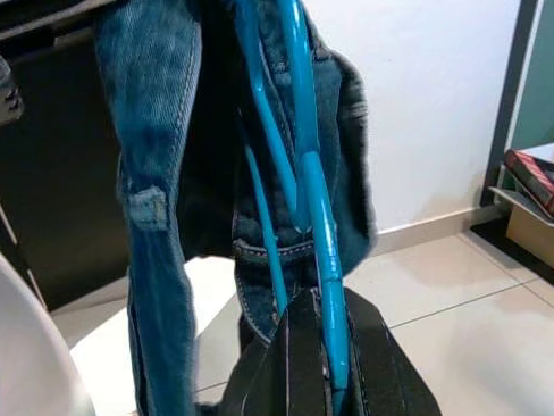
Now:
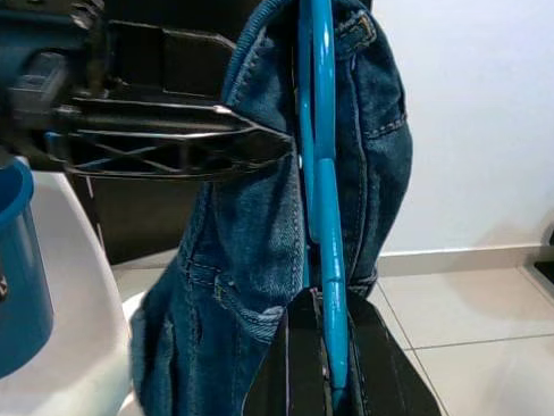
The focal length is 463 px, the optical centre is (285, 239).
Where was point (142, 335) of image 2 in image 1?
moved
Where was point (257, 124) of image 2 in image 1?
moved
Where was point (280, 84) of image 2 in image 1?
moved
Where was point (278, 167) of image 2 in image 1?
moved
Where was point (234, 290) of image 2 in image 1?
moved
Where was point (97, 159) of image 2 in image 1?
moved
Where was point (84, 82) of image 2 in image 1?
moved
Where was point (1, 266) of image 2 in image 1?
out of view
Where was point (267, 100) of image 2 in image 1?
moved
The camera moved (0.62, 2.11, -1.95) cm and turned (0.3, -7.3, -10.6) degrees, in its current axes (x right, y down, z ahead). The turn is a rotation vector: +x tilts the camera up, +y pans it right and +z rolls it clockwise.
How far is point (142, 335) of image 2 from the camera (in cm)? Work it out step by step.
Same point in image 1: it moved, so can't triangulate
Estimated depth ≈ 28.2 cm
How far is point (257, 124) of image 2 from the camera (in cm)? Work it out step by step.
Same point in image 1: it moved, so can't triangulate
Estimated depth ≈ 14.2 cm
